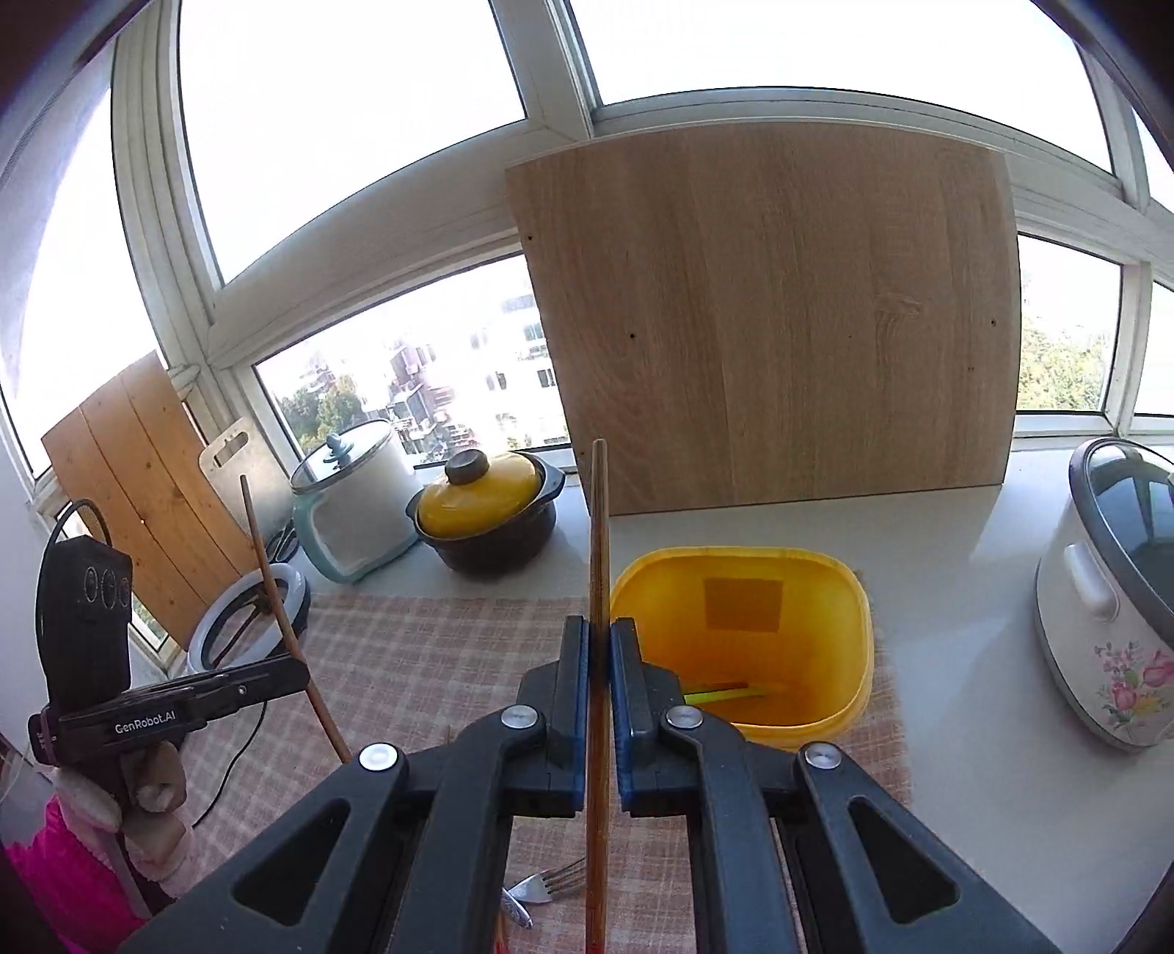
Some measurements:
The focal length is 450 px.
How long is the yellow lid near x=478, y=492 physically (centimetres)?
14.2cm

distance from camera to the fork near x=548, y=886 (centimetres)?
22.8cm

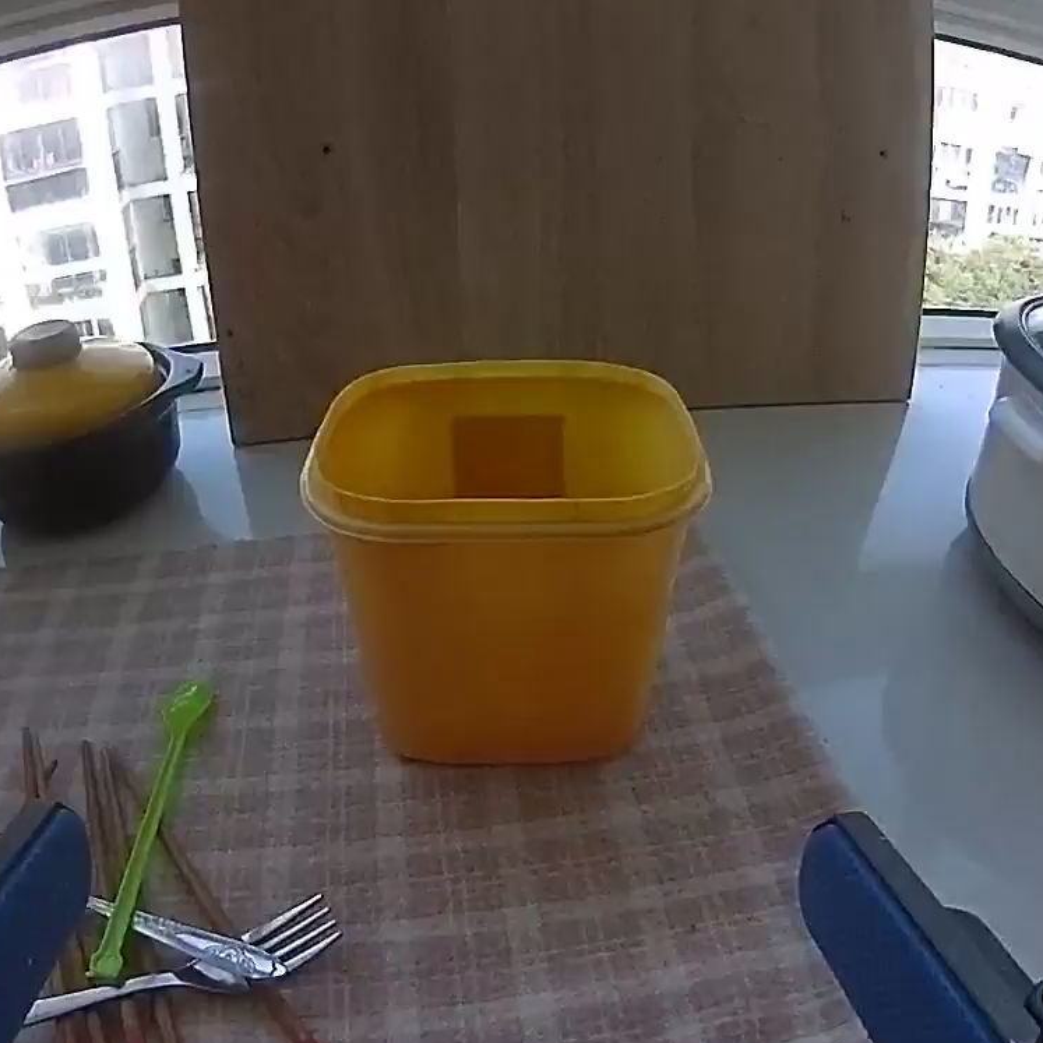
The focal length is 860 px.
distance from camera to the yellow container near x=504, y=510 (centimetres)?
27.4cm

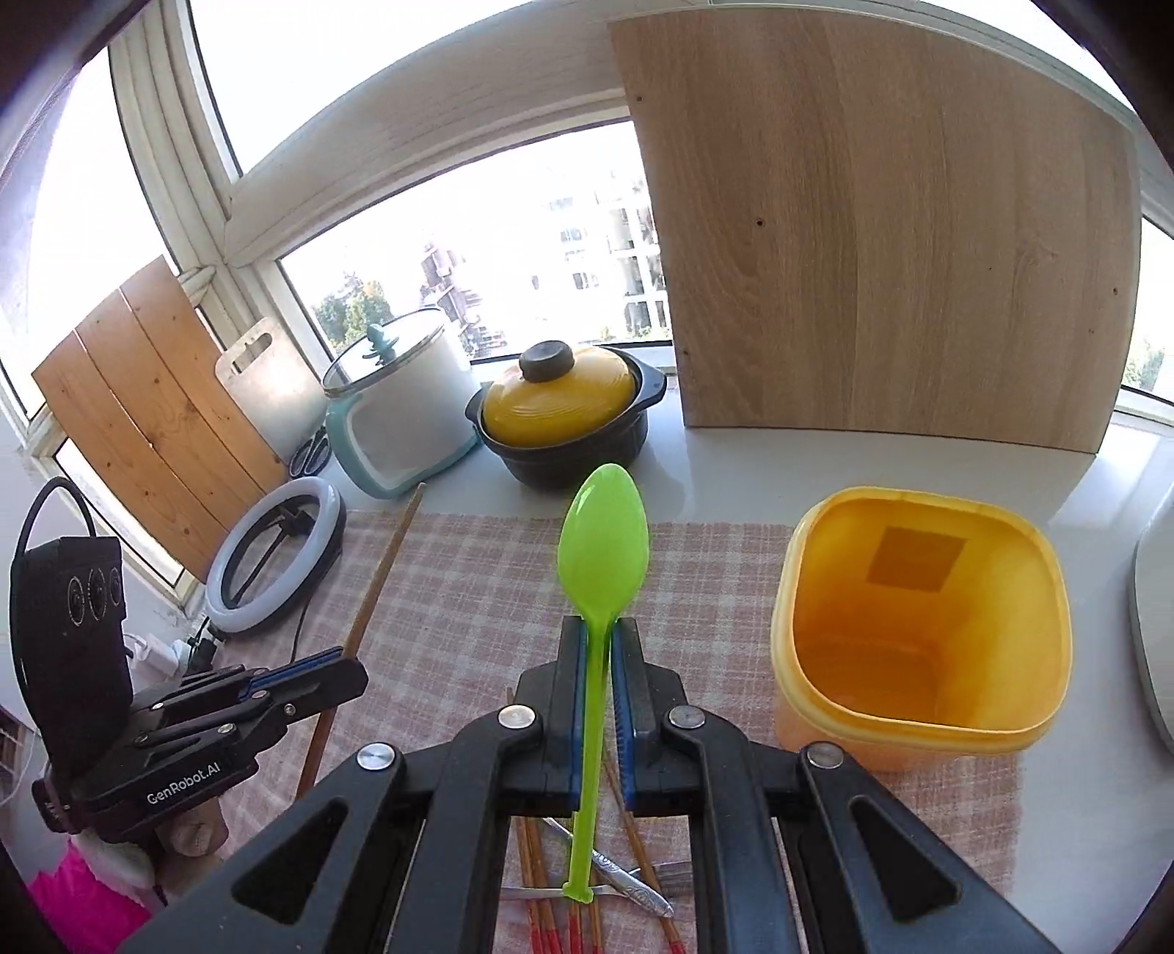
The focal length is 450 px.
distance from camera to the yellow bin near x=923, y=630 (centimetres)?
22.8cm

